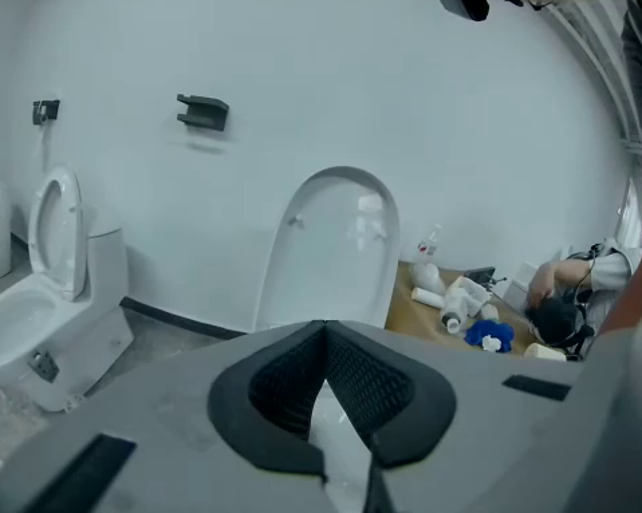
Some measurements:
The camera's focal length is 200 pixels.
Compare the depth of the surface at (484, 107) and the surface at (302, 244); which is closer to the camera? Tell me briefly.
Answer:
The surface at (302, 244) is closer to the camera.
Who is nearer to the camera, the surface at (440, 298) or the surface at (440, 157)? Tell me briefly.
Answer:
The surface at (440, 298).
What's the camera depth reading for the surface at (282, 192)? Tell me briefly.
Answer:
Estimated at 712 mm.
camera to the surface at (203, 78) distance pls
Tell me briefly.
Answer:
About 495 mm.
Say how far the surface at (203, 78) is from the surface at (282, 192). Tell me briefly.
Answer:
approx 535 mm
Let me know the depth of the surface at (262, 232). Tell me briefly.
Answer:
770 mm, roughly.
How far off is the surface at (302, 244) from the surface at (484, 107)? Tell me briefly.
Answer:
That's roughly 1013 mm.
